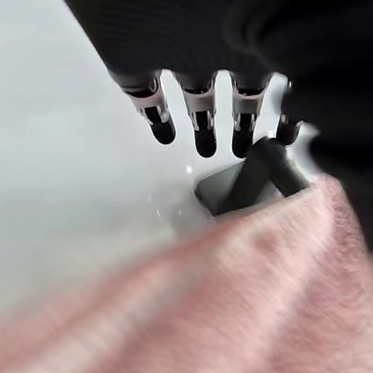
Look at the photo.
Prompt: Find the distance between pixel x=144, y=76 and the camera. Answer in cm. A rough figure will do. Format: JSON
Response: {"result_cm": 10}

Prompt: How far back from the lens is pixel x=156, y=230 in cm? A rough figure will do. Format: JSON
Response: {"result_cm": 22}

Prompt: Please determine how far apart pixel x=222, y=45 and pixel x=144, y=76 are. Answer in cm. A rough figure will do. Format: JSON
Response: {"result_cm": 4}

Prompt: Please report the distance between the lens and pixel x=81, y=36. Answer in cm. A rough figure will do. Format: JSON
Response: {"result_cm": 33}

